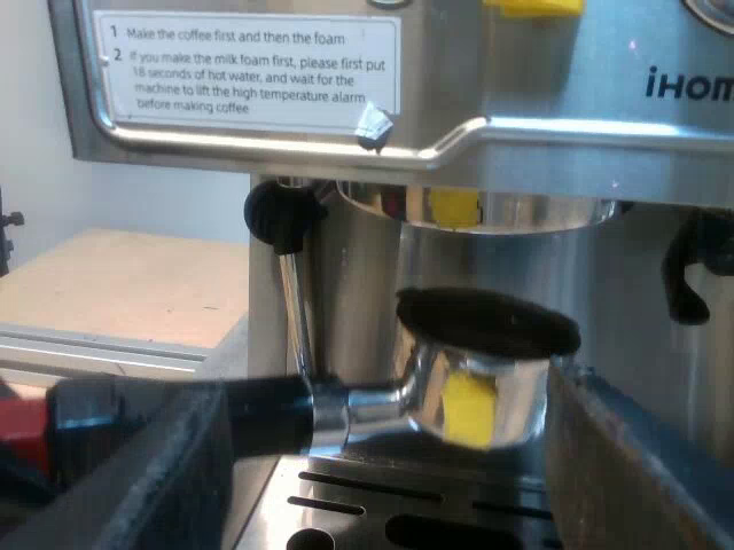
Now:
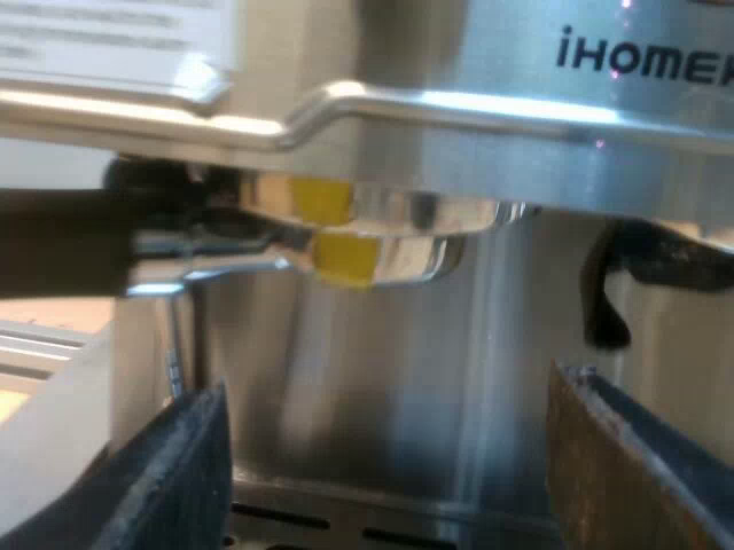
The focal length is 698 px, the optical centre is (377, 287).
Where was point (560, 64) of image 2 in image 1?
[648, 95]
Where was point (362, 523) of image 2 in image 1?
[467, 496]
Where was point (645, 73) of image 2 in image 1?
[714, 98]
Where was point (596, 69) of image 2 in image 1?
[677, 97]
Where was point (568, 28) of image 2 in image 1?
[654, 67]
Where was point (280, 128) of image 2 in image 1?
[432, 154]
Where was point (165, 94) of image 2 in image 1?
[347, 134]
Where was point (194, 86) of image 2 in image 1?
[368, 127]
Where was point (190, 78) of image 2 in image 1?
[366, 121]
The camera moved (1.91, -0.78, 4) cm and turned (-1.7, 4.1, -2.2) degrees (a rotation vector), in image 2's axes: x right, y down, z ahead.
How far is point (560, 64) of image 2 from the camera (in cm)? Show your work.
Same point in image 1: (648, 95)
Lens distortion: small
Corrected for the turn = (648, 95) rotated by (1.7, -4.1, 2.2) degrees = (601, 87)
Parallax in x = 601 - 560 = 41 px
Pixels from centre = 601 - 377 = 224 px
Depth = (focal length × move right - pixels from centre × move ahead) / parallax = (698 × 1.91 - 224 × 4) / 41 = (1333.18 - 896) / 41 = 437.18 / 41 = 10.7 cm
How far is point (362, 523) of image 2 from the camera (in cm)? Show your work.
Same point in image 1: (467, 496)
Lens distortion: small
Corrected for the turn = (467, 496) rotated by (1.7, -4.1, 2.2) degrees = (409, 475)
Parallax in y = 475 - 523 = -48 px
Pixels from centre = 475 - 287 = 188 px
Depth = (focal length × move down - pixels from centre × move ahead) / parallax = (698 × (-0.78) - 188 × 4) / (-48) = (-544.44 - 752) / (-48) = -1296.44 / (-48) = 27.0 cm
